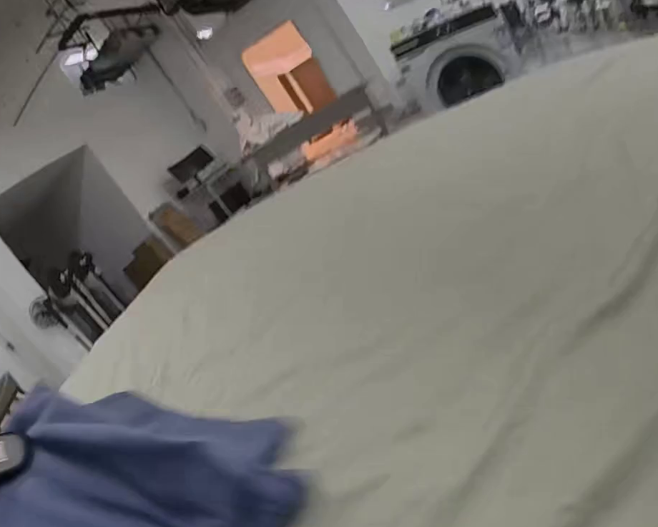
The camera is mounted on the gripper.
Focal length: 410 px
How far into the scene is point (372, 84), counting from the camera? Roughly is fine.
Somewhere near 6.7 m.

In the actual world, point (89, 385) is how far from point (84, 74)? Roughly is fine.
Close to 6.9 m.

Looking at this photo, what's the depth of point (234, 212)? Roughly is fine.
Looks like 6.5 m.

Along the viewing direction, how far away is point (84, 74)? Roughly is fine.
About 5.6 m.

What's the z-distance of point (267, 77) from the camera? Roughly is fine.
It's about 7.1 m away.

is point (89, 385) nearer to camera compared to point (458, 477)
no

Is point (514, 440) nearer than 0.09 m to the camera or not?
no

